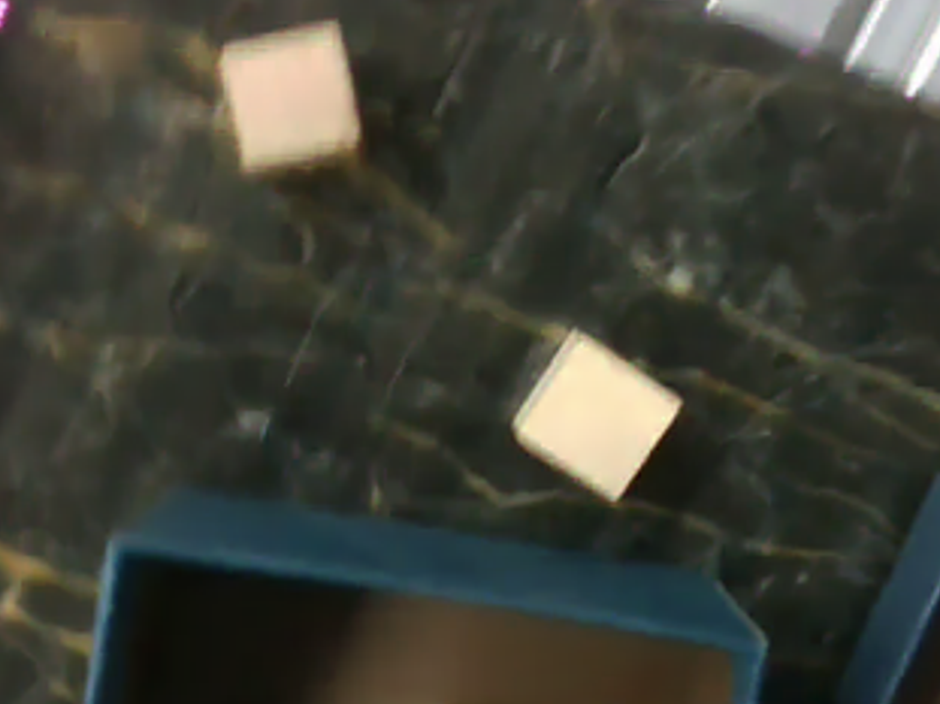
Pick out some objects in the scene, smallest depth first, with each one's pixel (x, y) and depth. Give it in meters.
- wooden cube: [291, 95], 0.330 m
- wooden cube: [590, 415], 0.335 m

